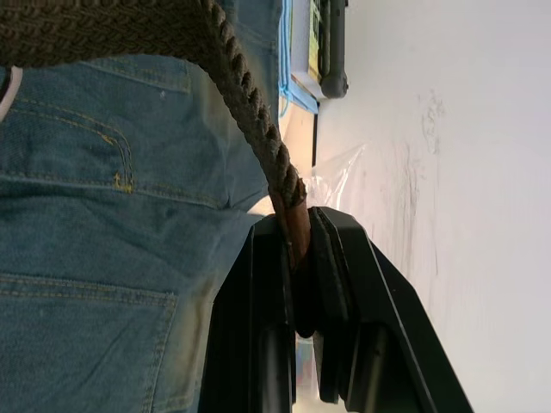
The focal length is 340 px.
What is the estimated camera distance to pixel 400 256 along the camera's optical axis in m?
0.654

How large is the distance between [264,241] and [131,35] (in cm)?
8.1

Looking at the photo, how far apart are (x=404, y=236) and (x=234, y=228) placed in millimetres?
413

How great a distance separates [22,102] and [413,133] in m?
0.621

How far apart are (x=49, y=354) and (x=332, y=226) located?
0.685ft

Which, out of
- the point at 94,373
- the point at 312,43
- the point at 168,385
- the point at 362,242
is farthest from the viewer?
the point at 312,43

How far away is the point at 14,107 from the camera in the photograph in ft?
0.565

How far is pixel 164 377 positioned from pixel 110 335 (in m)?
0.080

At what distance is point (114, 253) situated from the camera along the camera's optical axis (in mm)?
234

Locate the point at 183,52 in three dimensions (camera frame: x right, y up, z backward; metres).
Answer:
(-0.029, 0.047, -0.106)

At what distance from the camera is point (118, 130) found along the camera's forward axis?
0.234 m

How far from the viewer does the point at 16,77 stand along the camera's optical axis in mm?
173

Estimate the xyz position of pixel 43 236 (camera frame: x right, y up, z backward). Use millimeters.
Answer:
(-130, -19, -189)

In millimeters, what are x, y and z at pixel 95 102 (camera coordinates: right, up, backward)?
(-116, 65, -217)

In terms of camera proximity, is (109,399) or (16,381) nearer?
(16,381)

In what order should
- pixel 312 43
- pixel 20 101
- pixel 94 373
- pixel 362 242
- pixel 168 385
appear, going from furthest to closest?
pixel 312 43, pixel 168 385, pixel 94 373, pixel 20 101, pixel 362 242

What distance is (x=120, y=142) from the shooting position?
0.772ft

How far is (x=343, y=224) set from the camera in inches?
2.99

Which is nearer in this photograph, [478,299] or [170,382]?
[170,382]

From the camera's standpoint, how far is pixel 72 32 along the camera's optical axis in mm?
106

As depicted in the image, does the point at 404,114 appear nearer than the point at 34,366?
No

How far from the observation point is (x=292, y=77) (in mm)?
555

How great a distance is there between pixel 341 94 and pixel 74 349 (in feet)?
1.778
